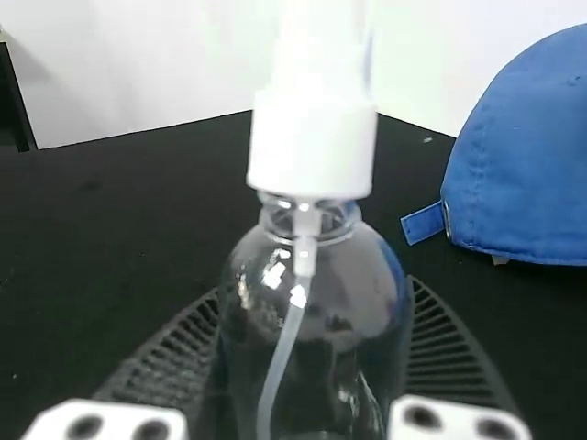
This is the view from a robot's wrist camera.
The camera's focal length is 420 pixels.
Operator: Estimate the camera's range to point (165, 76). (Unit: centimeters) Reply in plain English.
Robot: The distance between the lens and point (165, 76) is 77.8 cm.
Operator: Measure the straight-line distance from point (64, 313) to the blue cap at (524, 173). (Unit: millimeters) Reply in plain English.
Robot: The direct distance between point (64, 313) and the blue cap at (524, 173) works out to 241 mm.
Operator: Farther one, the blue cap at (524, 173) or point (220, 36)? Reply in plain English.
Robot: Of the blue cap at (524, 173) and point (220, 36), the more remote from the camera is point (220, 36).
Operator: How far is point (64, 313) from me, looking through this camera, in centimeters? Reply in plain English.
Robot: Point (64, 313) appears at a camera distance of 19.7 cm.
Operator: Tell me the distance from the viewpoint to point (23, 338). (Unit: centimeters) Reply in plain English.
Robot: In this image, the depth of point (23, 338) is roughly 18.4 cm.
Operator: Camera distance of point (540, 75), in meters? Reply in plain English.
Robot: The camera sees point (540, 75) at a depth of 0.223 m.
